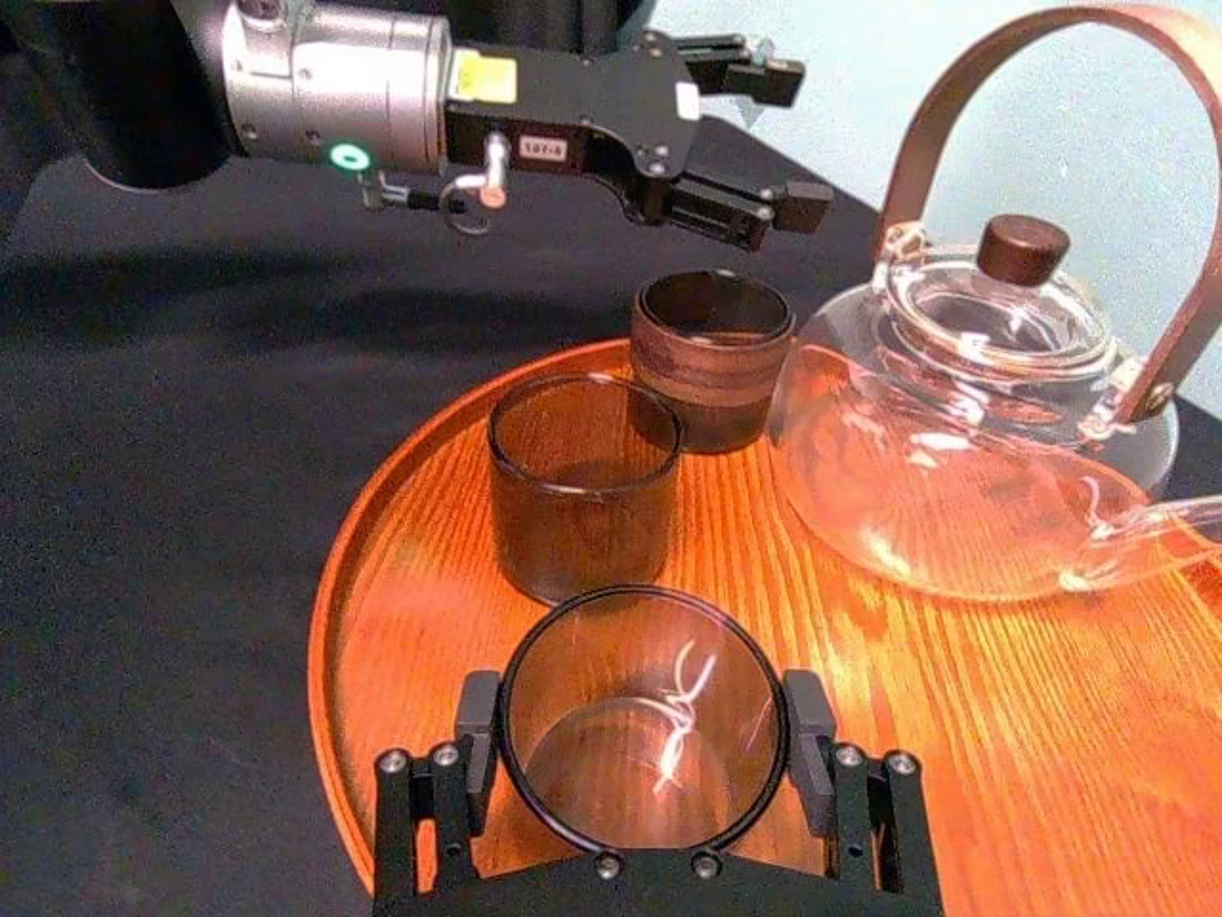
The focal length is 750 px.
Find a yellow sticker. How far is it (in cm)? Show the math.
Position in the image: (482, 77)
Edge pixels: (453, 74), (515, 79)
Size in pixels = √((515 - 453)² + (79 - 74)²) = 62 px
Real size ≈ 2.5 cm
Distance from the camera = focal length × real size / size in pixels = 750 × 2.5 / 62 = 30.2 cm
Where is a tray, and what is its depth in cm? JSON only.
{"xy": [1062, 717], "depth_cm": 24.4}
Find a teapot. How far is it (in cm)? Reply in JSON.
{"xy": [969, 438], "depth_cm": 24.9}
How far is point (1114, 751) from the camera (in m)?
0.235
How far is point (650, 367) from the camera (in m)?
0.332
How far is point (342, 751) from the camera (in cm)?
22.4
